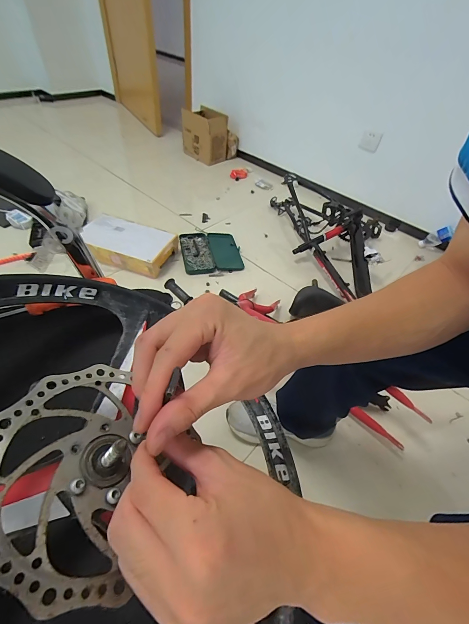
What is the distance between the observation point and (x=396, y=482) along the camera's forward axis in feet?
2.52

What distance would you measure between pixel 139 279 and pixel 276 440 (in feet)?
3.01

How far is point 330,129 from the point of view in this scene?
5.465 feet

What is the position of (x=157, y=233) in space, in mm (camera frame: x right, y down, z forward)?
(-314, -319, 1168)

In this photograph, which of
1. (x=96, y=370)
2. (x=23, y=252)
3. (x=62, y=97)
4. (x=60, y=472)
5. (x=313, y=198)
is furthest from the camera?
(x=62, y=97)

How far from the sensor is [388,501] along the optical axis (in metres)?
0.75

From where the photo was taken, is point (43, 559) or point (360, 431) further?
point (360, 431)

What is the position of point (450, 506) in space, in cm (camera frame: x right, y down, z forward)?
(52.8, 47.6, 70.3)

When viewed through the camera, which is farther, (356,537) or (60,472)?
(60,472)

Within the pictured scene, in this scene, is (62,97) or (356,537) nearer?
(356,537)

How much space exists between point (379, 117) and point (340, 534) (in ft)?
6.00

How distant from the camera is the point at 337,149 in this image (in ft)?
5.59

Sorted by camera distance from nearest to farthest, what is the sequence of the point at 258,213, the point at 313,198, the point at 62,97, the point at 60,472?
the point at 60,472
the point at 258,213
the point at 313,198
the point at 62,97

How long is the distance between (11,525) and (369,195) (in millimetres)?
1826

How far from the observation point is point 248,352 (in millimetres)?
193

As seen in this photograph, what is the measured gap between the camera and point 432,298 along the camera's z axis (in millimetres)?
268

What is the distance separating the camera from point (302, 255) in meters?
1.33

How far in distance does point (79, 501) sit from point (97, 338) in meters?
0.20

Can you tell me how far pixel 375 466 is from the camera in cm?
80.4

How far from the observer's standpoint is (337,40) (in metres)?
1.26

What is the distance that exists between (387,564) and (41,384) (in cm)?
24.7

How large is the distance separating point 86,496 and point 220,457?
93 mm

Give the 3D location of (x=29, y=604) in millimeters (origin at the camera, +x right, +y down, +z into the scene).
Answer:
(-107, 152, 150)
